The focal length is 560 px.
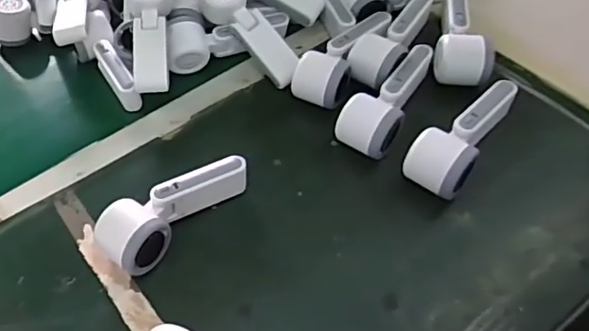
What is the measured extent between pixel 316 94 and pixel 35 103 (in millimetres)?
370

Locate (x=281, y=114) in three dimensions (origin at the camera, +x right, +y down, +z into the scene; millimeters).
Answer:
(-17, -62, 673)

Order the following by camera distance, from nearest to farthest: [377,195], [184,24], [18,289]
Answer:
[18,289]
[377,195]
[184,24]

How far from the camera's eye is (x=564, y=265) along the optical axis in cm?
56.1

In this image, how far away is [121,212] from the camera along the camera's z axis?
51.7cm

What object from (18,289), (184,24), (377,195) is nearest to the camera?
(18,289)

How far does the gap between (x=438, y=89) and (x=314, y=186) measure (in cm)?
20.4

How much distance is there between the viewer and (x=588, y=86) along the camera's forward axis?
0.891 m

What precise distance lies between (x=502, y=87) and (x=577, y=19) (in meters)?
0.425

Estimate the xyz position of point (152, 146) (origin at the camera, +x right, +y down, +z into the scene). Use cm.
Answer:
(-16.3, -2.2, 62.5)

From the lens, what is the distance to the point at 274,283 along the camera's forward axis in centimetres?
54.1

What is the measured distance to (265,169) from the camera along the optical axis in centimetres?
62.3

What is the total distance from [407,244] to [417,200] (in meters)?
0.055

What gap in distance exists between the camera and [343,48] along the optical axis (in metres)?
0.674

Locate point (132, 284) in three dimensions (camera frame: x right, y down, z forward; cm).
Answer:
(-15.7, 11.4, 52.6)

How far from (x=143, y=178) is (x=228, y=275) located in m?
0.150

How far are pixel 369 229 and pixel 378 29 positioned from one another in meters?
0.261

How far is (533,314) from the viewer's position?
0.530m

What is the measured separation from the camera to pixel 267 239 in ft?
1.875

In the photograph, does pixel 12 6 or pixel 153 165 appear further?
pixel 12 6

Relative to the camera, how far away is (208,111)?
0.662m

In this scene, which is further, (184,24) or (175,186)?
(184,24)

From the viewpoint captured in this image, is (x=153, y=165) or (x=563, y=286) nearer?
(x=563, y=286)
